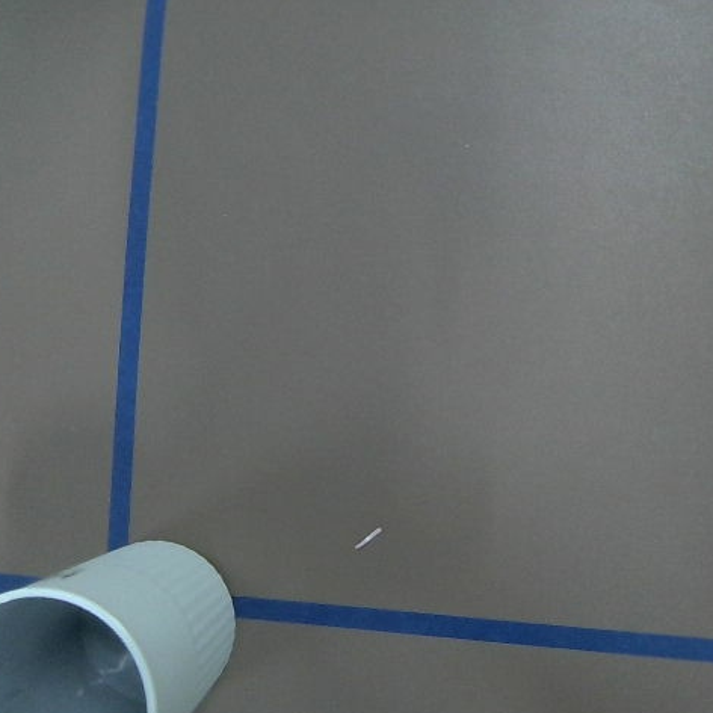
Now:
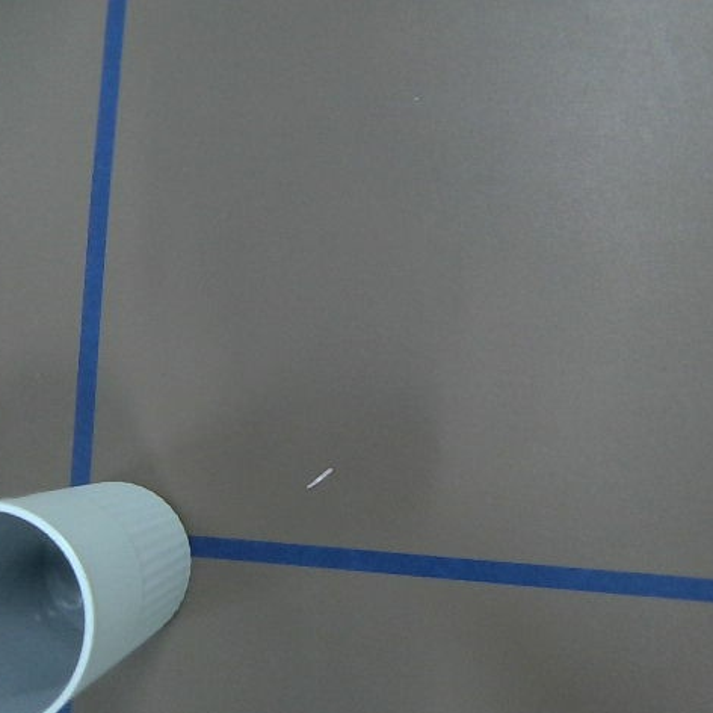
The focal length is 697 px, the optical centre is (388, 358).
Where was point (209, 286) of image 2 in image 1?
[252, 337]
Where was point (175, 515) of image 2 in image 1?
[219, 576]
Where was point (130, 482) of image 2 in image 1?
[171, 541]
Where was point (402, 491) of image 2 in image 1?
[454, 552]
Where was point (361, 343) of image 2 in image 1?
[411, 399]
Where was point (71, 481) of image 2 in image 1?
[109, 539]
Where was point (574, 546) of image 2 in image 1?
[632, 609]
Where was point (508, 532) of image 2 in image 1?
[564, 595]
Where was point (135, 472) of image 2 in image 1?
[175, 529]
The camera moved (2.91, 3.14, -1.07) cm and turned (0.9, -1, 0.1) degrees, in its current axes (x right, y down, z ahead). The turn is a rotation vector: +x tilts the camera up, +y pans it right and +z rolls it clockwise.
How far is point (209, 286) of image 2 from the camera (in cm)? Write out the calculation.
Match in image 1: (252, 337)
Lens distortion: small
Without the rotation = (252, 337) rotated by (-0.9, 1, -0.1) degrees = (265, 348)
Disparity in y = 348 - 286 = 62 px
Pixels from centre = 348 - 358 = -10 px
Depth = (focal length * move down - pixels from centre * move ahead) / disparity = (697 * 3.14 - (-10) * (-1.07)) / 62 = (2188.58 - 10.7) / 62 = 2177.88 / 62 = 35.1 cm
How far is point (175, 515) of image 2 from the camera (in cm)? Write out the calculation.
Match in image 1: (219, 576)
Lens distortion: small
Without the rotation = (219, 576) rotated by (-0.9, 1, -0.1) degrees = (231, 587)
Disparity in y = 587 - 515 = 72 px
Pixels from centre = 587 - 358 = 229 px
Depth = (focal length * move down - pixels from centre * move ahead) / disparity = (697 * 3.14 - 229 * (-1.07)) / 72 = (2188.58 - (-245.03)) / 72 = 2433.61 / 72 = 33.8 cm
